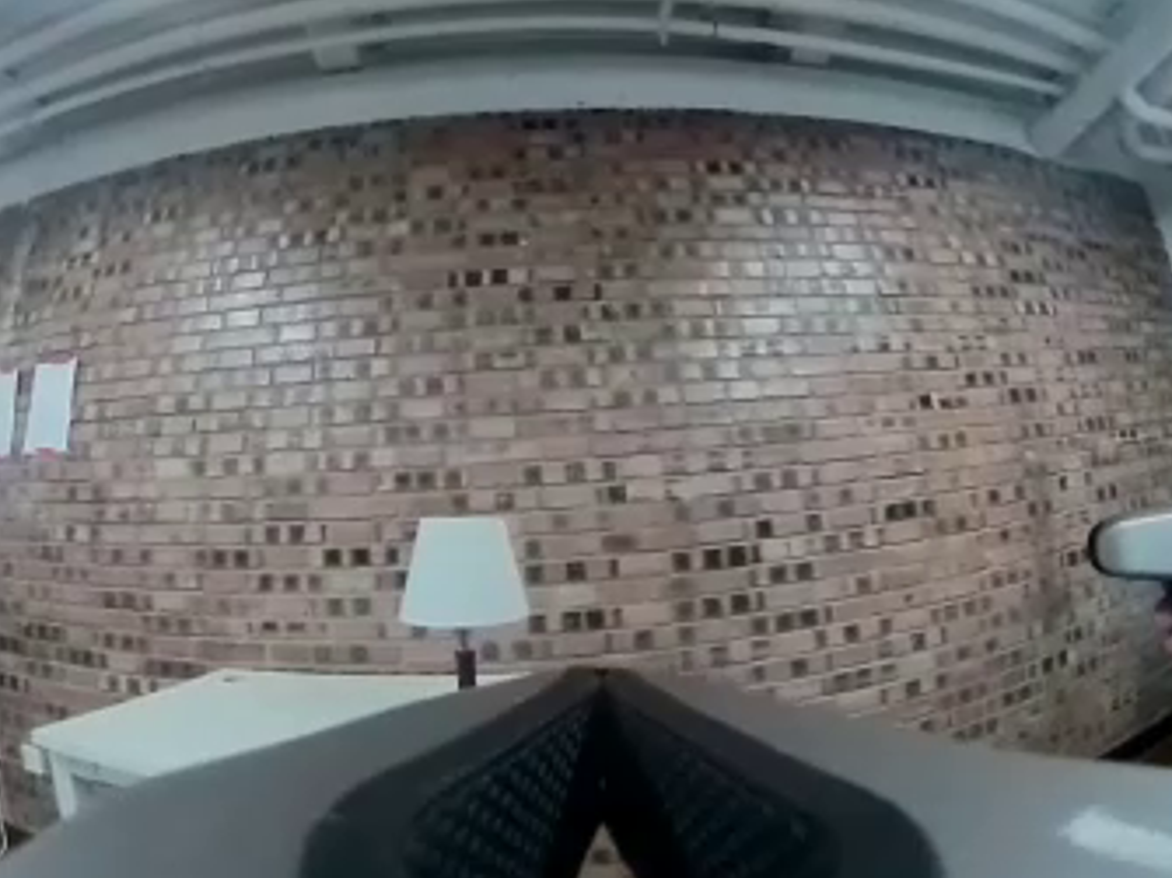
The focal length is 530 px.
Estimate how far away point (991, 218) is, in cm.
160.3
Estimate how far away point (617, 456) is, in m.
1.320
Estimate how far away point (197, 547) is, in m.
1.196
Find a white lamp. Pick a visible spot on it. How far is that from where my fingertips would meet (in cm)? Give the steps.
Where the fingertips would meet: at (627, 651), depth ~ 11.0 cm
White lamp: at (467, 582), depth ~ 78.3 cm
Forward = object depth - fingertip depth = 78.3 - 11.0 = 67.3 cm
Right of the fingertips ~ -20.1 cm
Down from the fingertips ~ 21.6 cm
Straight-line distance = sqrt(forward**2 + right**2 + down**2) = sqrt(67.3**2 + (-20.1)**2 + 21.6**2) = 73.5 cm
